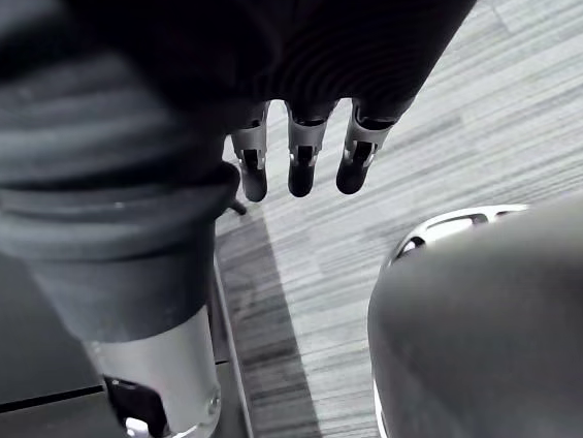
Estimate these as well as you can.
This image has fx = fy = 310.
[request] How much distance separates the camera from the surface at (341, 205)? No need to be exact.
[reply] The surface at (341, 205) sits about 0.63 meters away.
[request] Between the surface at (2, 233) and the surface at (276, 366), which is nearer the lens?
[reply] The surface at (2, 233) is the nearer one.
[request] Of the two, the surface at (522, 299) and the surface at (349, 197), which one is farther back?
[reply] The surface at (349, 197), I'd say.
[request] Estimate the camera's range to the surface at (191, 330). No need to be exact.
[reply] I'd say 0.07 meters.
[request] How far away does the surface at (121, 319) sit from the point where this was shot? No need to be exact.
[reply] It's roughly 0.06 meters from the lens.
